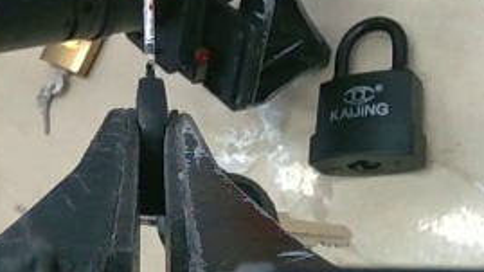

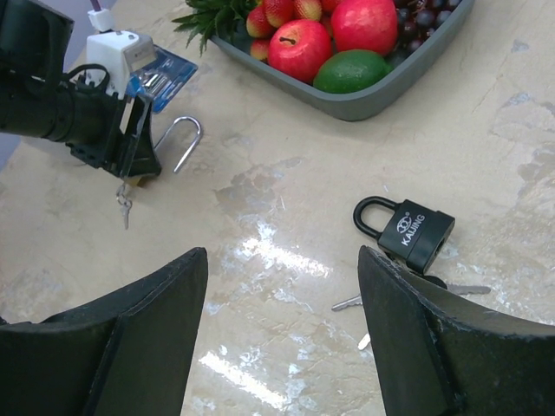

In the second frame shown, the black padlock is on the right.
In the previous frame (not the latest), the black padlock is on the right.
